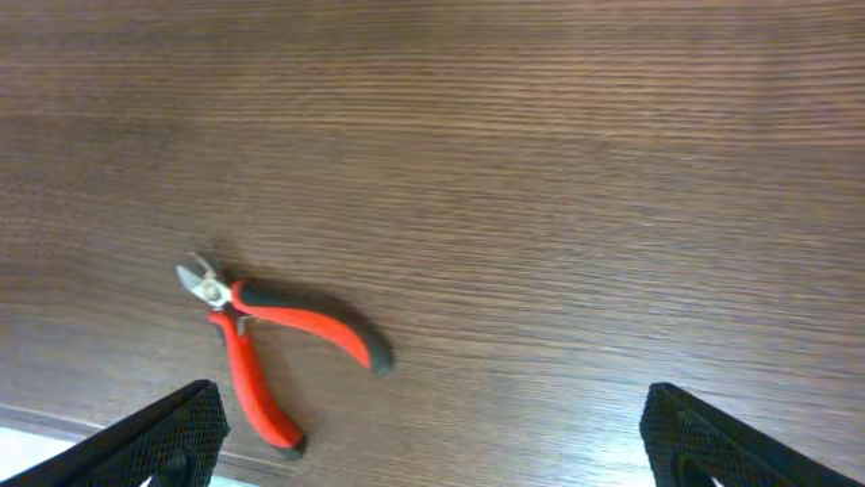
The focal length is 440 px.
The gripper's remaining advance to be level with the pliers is 3.9 inches.
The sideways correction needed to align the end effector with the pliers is 3.5 inches left.
